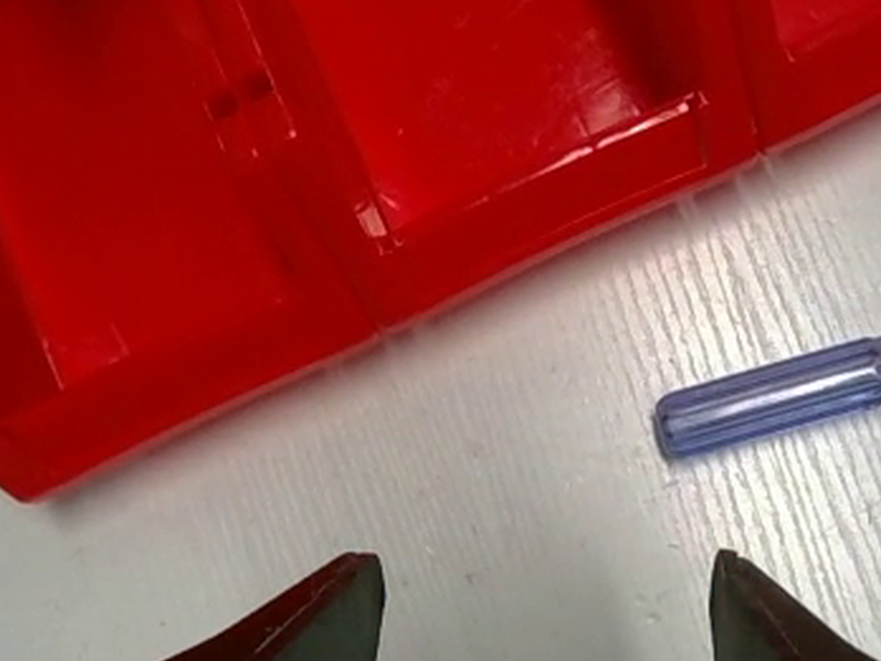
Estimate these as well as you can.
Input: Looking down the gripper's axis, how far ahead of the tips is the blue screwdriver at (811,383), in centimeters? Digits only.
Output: 12.2
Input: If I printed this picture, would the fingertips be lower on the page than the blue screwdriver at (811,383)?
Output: yes
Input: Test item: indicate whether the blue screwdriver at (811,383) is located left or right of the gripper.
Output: right
